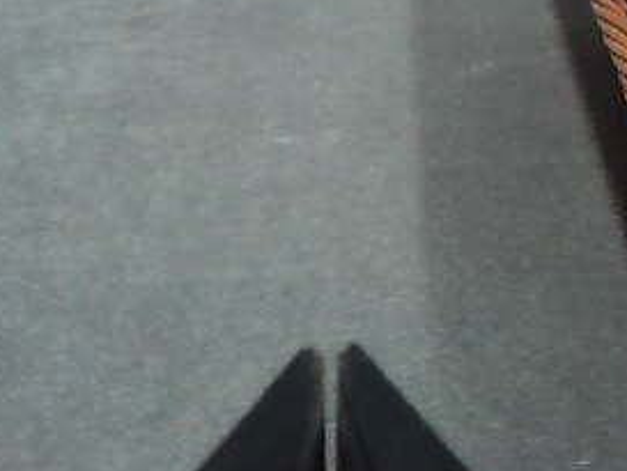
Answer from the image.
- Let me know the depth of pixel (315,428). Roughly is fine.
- 4 in.
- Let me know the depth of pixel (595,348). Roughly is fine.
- 11 in.
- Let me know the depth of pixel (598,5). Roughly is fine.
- 12 in.
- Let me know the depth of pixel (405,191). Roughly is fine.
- 14 in.
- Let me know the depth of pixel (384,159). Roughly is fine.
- 14 in.
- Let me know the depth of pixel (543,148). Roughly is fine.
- 14 in.
